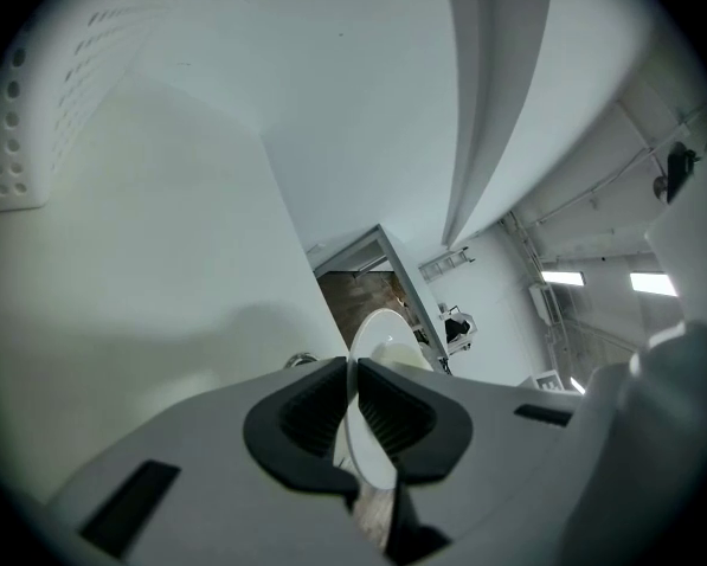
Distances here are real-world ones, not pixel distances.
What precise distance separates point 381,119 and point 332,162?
0.679ft

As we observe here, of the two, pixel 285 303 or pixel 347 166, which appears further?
pixel 347 166

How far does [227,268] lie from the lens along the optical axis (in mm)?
159

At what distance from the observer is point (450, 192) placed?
114.1cm

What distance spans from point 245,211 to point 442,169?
3.308 ft

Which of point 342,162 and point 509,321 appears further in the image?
point 509,321

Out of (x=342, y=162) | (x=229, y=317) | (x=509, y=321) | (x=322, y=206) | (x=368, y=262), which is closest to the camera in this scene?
(x=229, y=317)

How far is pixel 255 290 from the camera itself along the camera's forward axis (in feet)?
0.58

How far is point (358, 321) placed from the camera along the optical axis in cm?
183.0

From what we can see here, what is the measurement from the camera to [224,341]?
12.8 centimetres

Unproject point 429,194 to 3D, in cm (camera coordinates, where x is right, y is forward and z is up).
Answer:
(50.5, 105.0, 58.2)

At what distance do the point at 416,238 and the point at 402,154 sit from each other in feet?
5.07

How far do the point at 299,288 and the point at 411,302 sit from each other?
100.2 cm

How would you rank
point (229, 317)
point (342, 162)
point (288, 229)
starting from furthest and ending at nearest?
1. point (342, 162)
2. point (288, 229)
3. point (229, 317)

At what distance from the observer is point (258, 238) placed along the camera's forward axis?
8.32 inches

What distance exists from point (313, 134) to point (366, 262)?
1.69 m

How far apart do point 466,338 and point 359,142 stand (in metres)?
2.97

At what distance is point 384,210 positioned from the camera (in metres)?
1.00

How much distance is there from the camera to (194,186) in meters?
0.15

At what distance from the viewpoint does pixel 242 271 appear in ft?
0.57

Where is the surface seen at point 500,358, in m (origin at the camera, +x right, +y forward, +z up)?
(3.712, 3.635, -1.969)

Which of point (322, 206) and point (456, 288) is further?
point (456, 288)

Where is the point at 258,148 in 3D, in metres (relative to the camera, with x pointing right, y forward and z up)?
(-0.203, 0.294, 0.283)
